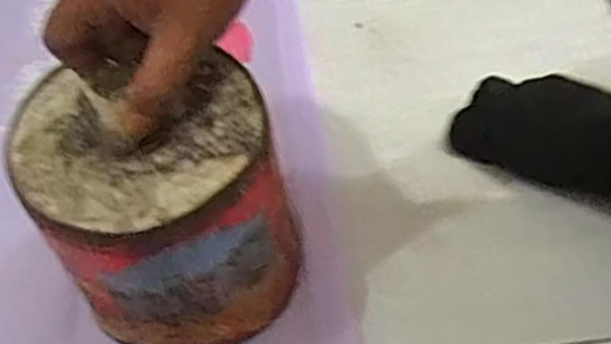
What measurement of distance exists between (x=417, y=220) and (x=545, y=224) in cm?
9.0

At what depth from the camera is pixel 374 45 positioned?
0.672 meters

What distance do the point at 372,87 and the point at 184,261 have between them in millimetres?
294

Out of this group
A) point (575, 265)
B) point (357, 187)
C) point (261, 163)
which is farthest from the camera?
point (357, 187)

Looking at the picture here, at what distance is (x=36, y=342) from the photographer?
482 millimetres

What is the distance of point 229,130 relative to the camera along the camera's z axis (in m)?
0.395

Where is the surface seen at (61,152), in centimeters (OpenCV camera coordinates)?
(-13.1, -1.0, 39.2)

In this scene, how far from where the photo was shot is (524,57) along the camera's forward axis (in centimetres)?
64.7

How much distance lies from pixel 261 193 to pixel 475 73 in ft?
1.016

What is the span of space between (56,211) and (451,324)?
0.865 ft

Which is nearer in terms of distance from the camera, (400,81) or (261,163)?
(261,163)

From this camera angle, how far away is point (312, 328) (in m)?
0.484

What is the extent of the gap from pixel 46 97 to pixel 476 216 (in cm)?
30.7

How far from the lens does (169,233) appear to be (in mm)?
371

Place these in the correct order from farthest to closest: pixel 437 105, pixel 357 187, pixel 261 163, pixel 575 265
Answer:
pixel 437 105 > pixel 357 187 > pixel 575 265 > pixel 261 163

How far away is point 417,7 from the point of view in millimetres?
710

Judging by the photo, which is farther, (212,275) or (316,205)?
(316,205)

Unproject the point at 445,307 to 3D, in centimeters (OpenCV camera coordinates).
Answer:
(9.4, 9.1, 49.6)

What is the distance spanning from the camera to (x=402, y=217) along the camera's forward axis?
0.540 meters

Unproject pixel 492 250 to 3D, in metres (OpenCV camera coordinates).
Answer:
(0.132, 0.055, 0.521)

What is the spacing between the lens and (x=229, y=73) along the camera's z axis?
42.1 cm

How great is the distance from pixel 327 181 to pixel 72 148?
21.8 centimetres

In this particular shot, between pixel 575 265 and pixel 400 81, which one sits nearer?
pixel 575 265
